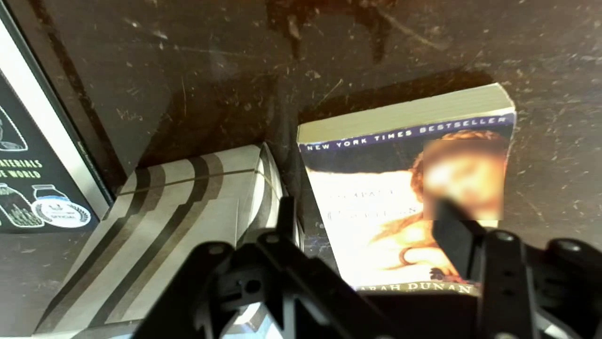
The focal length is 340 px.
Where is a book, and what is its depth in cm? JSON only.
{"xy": [402, 154], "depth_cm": 22.5}
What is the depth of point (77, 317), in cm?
17.7
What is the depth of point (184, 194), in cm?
22.7
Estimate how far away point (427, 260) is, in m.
0.297
